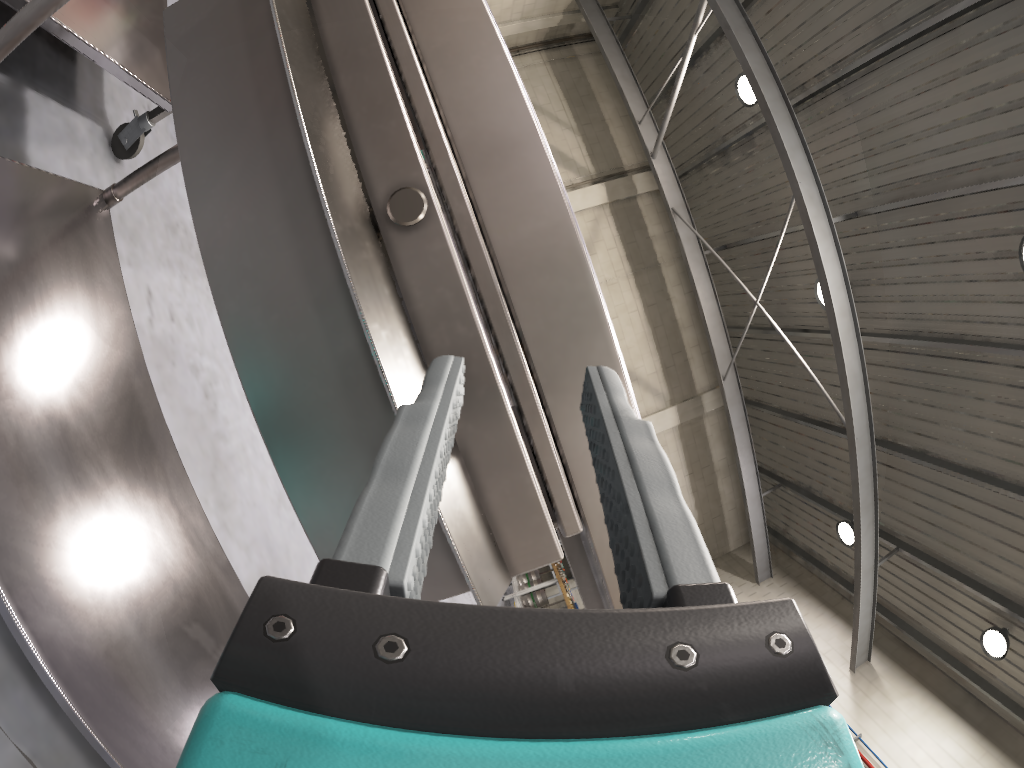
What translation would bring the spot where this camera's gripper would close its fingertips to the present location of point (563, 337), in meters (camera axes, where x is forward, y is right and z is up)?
(0.129, 0.028, 0.028)

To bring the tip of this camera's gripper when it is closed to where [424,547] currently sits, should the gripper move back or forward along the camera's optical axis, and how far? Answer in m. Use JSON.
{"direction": "back", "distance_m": 0.073}

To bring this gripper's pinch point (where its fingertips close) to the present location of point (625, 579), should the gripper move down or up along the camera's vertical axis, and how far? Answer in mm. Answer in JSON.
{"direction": "down", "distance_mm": 40}

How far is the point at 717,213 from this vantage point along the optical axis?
716.4cm

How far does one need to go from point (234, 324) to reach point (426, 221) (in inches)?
4.94

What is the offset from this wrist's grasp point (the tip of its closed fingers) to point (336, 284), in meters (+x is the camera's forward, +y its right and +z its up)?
(0.079, -0.100, 0.054)

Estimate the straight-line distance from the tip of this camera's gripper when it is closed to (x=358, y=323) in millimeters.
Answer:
125

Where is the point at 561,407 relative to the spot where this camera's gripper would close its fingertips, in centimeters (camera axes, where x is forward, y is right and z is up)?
(13.4, 2.7, -1.5)

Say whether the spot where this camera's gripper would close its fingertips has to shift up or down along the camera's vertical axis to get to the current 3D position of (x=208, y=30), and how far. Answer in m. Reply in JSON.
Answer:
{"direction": "up", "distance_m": 0.236}

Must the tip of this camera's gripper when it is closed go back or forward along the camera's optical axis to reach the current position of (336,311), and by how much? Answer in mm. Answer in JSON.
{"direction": "forward", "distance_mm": 81}

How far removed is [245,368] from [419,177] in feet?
0.48

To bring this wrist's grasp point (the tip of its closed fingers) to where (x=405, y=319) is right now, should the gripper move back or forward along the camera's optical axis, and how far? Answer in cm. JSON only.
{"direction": "forward", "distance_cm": 7.8}

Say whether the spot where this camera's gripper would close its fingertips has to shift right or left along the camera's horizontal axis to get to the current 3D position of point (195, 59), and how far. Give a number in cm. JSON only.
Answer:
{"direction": "left", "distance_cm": 21.2}

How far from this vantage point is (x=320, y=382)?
0.830 feet

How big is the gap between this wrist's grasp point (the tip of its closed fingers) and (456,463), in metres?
0.10

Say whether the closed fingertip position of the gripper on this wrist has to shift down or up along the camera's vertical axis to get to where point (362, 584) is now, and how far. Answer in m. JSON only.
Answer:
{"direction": "down", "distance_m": 0.032}

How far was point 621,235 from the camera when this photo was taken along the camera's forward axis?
824.4cm

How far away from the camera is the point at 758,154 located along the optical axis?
17.927ft

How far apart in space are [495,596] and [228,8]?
417 mm

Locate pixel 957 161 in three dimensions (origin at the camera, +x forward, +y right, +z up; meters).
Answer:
(2.607, 3.938, 1.967)
